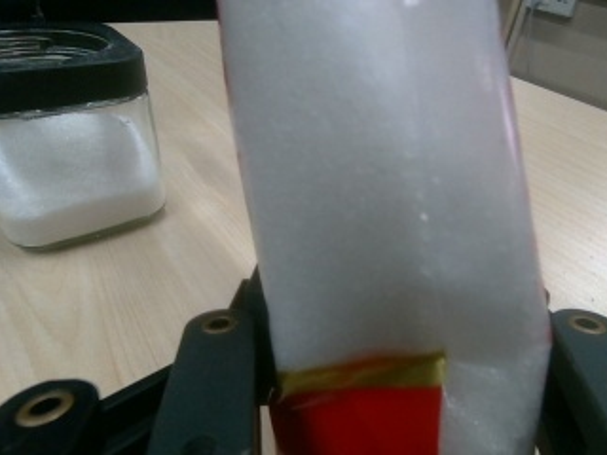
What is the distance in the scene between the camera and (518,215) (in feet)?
0.19

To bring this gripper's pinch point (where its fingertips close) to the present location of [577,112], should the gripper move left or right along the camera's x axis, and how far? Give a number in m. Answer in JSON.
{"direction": "right", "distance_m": 0.287}

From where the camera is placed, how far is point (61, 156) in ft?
0.60

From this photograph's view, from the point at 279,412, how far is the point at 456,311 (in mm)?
33

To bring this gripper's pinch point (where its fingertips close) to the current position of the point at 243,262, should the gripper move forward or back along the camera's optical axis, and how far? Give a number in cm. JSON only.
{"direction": "forward", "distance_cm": 9.7}

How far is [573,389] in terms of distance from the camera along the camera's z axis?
0.06 metres

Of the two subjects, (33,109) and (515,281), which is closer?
(515,281)

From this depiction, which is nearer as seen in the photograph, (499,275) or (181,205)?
(499,275)

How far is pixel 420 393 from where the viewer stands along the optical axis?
6.1 cm

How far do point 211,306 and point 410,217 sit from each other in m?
0.14

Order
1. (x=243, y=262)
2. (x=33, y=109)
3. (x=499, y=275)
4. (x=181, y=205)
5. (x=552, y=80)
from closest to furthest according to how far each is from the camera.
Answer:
1. (x=499, y=275)
2. (x=33, y=109)
3. (x=243, y=262)
4. (x=181, y=205)
5. (x=552, y=80)

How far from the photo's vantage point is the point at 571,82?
1.51 m

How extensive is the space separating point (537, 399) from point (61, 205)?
0.654ft

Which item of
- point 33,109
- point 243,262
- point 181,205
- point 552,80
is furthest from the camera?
point 552,80

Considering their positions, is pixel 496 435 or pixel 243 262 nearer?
pixel 496 435

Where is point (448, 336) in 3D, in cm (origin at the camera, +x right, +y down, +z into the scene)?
(2.2, 1.7, 6.1)

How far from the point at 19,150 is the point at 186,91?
0.750 feet

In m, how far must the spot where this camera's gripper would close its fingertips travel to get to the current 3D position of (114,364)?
0.11

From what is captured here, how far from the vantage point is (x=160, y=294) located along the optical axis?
0.617 ft

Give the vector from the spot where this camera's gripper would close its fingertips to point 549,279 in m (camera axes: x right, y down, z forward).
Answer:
(0.115, 0.022, 0.101)

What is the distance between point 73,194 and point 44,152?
0.02 metres

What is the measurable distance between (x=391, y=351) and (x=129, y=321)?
143mm

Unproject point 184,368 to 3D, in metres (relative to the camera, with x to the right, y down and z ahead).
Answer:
(-0.018, 0.022, 0.065)

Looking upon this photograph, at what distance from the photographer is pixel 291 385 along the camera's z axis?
67 mm

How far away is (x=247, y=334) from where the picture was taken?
7.3 cm

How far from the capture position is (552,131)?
1.255ft

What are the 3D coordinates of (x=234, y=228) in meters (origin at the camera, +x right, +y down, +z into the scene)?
(-0.037, 0.001, 0.229)
